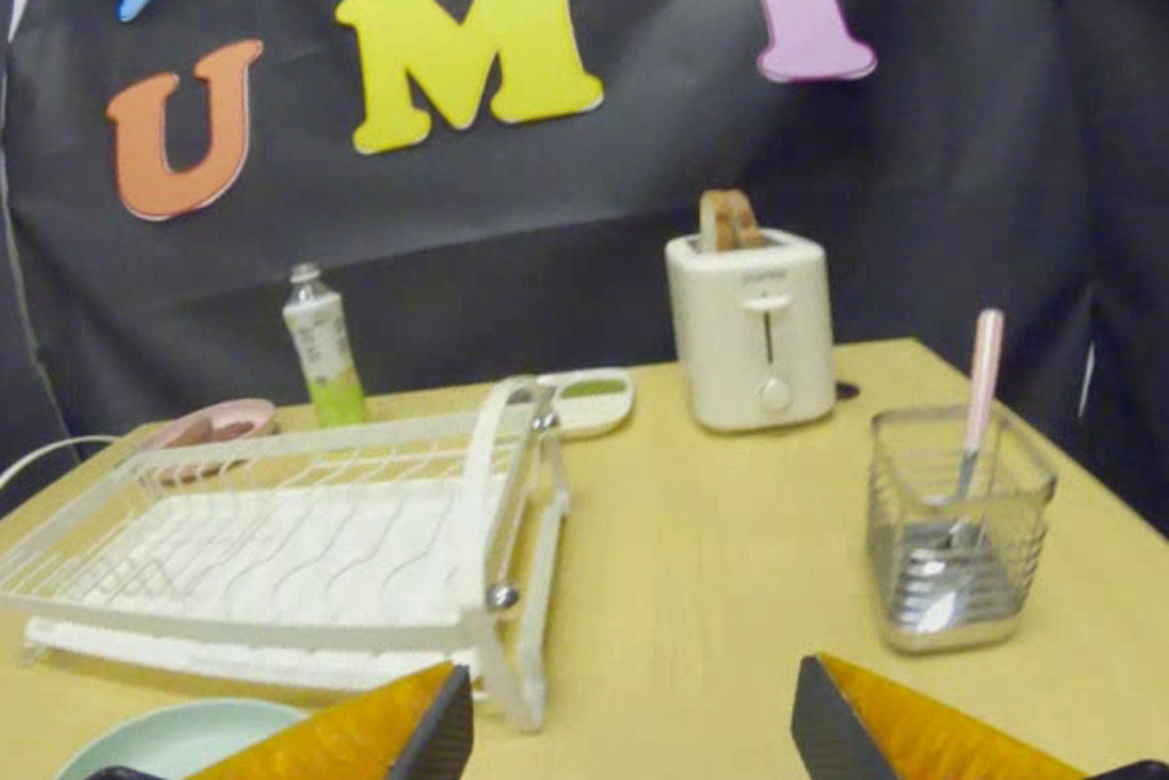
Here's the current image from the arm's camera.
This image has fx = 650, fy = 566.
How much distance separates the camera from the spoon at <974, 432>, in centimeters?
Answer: 28.6
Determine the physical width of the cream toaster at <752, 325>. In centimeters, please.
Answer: 12.9
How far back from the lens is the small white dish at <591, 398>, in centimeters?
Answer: 67.2
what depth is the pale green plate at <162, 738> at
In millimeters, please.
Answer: 211
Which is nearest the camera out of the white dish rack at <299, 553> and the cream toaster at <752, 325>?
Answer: white dish rack
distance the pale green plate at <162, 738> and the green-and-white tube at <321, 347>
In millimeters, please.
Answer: 479
